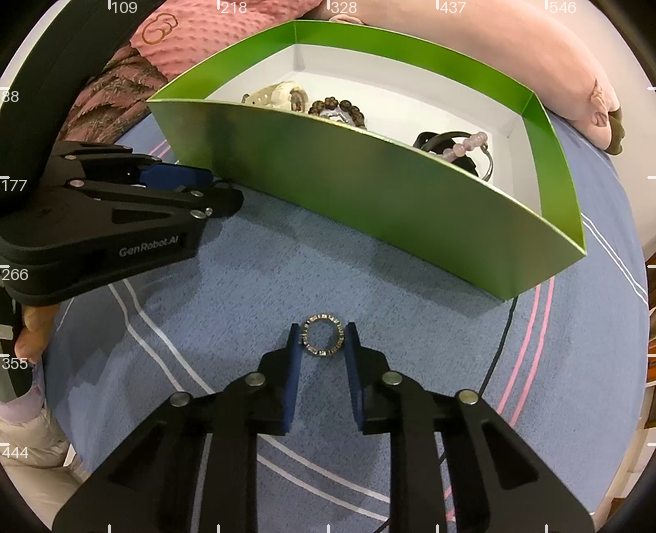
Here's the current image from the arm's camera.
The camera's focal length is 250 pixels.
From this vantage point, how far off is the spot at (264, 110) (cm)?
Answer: ~9.5 cm.
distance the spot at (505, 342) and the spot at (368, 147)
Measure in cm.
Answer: ~14.0 cm.
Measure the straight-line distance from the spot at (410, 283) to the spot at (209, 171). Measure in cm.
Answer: ~15.4 cm.
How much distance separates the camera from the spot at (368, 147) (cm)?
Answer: ~9.2 cm.
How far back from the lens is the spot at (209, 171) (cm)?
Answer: ~15.7 cm.
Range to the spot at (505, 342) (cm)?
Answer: ~12.4 cm.
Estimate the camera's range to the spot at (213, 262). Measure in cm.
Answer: ~14.6 cm.
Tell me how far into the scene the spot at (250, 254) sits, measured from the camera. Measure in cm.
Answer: ~14.8 cm.
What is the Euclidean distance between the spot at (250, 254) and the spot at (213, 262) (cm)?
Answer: ~2.4 cm.
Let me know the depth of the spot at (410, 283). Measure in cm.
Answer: ~14.0 cm.
